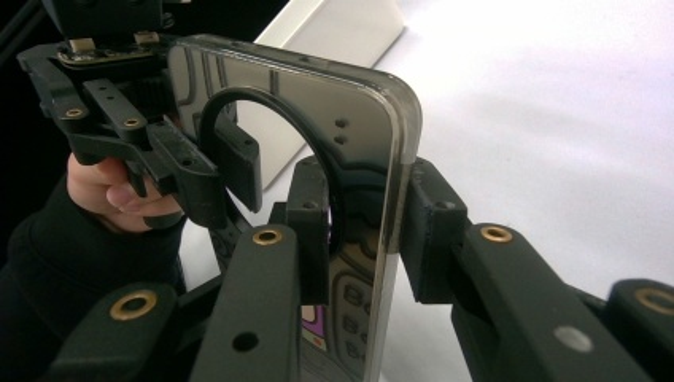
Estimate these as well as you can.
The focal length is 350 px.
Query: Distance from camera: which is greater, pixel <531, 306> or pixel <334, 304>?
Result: pixel <334, 304>
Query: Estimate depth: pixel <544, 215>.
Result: roughly 7.5 inches
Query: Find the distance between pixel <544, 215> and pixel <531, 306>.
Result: roughly 6.4 inches
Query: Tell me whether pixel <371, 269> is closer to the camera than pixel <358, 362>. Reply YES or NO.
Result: YES
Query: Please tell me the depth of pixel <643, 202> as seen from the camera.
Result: roughly 6.5 inches
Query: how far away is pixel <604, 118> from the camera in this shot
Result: roughly 7.9 inches
